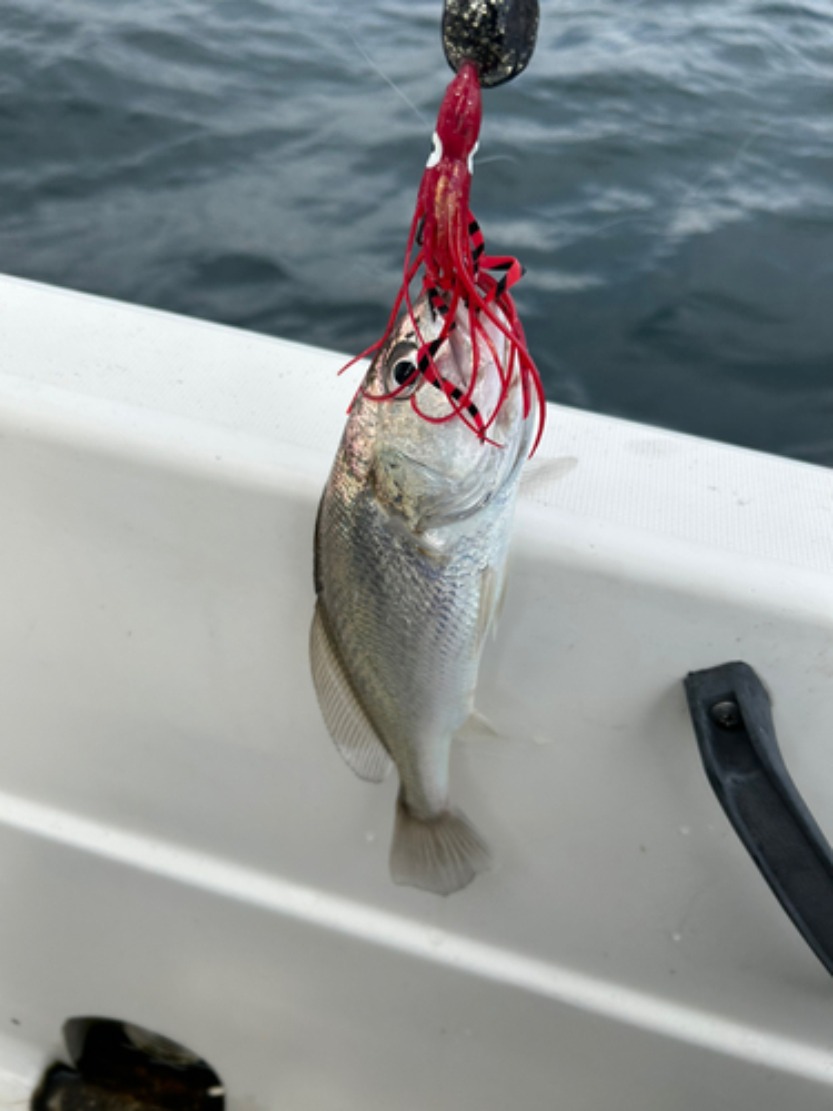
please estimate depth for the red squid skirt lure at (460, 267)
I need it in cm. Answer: Approx. 43.7 cm
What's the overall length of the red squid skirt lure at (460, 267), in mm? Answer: Approx. 115 mm
